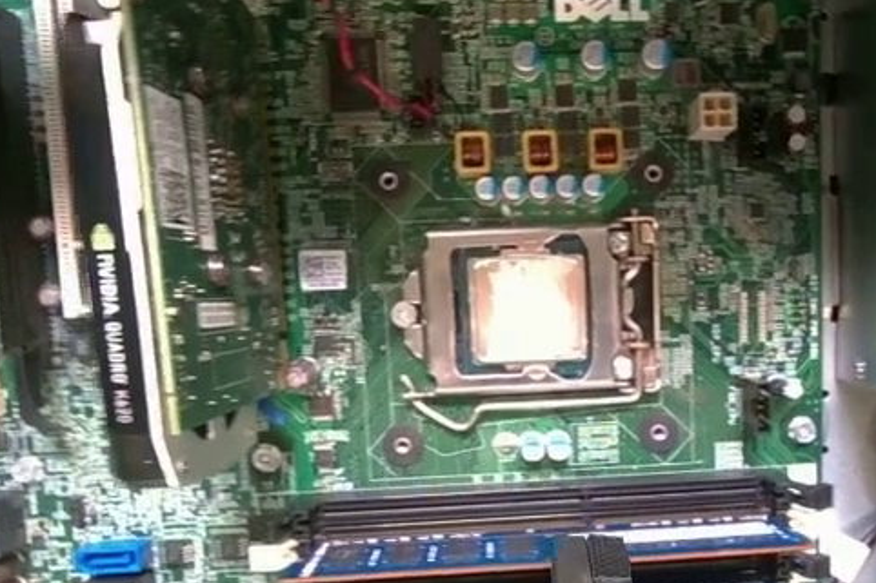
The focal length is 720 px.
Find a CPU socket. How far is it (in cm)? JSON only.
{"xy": [542, 313], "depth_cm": 20.3}
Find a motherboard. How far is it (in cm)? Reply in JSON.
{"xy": [377, 215], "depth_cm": 20.2}
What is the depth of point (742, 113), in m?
0.205
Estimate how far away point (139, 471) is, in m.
0.139
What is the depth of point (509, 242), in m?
0.201
